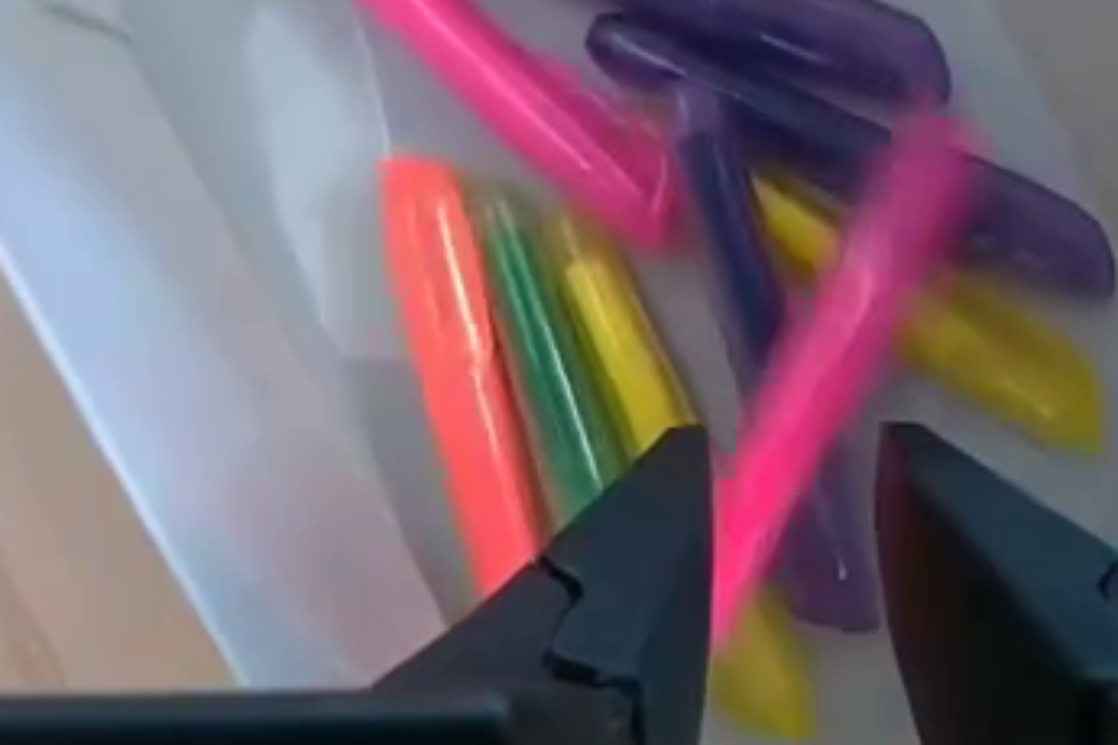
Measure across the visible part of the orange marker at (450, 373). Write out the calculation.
Actual size ≈ 1.2 cm
Edges: (420, 381), (501, 361)
Size in the image = √((501 − 420)² + (381 − 361)²) = 83 px
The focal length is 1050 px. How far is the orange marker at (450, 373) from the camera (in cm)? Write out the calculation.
Distance = focal length × actual size / size in the image = 1050 × 1.2 / 83 = 15.2 cm
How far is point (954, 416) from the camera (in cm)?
16.3
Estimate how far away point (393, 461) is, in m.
0.164
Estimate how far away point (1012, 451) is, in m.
0.163
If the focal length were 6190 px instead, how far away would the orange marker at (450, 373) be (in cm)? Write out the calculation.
Distance = focal length × actual size / size in the image = 6190 × 1.2 / 83 = 89.5 cm
